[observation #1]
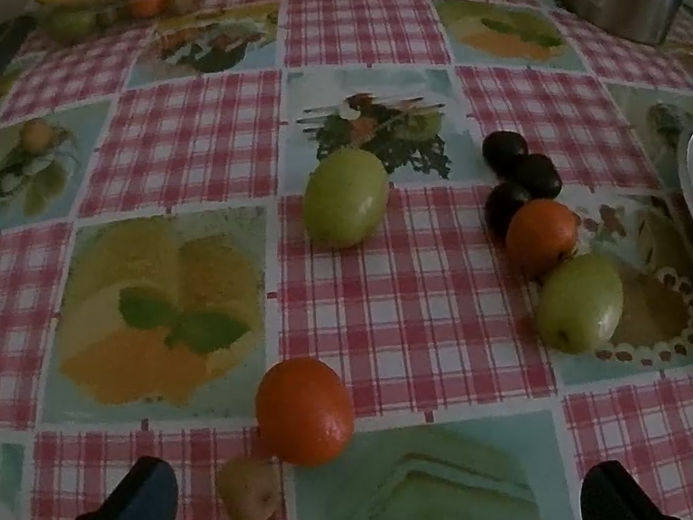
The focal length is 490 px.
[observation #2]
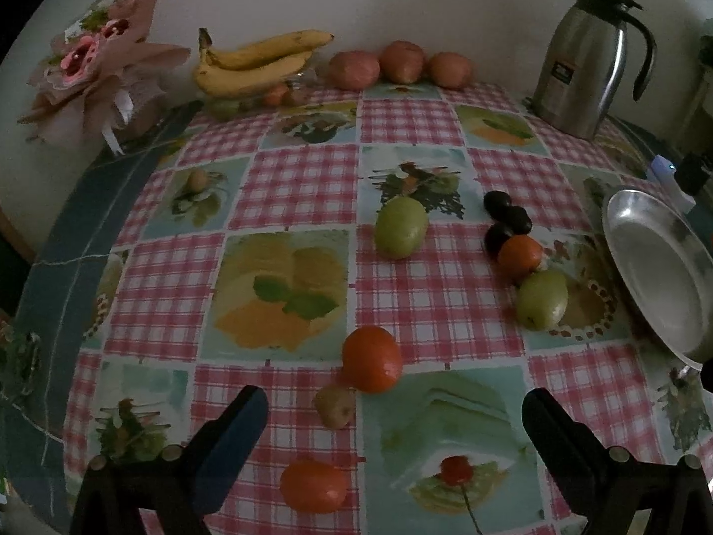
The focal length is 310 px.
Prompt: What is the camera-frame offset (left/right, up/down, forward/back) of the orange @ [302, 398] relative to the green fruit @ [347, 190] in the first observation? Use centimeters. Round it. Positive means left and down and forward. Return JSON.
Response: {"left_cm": 1, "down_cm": 9, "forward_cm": -5}

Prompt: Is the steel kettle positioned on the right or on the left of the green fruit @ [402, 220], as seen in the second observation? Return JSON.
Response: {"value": "right"}

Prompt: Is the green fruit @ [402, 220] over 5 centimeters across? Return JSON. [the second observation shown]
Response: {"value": false}

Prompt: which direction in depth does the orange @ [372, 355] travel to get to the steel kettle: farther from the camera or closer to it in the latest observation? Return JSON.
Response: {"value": "farther"}

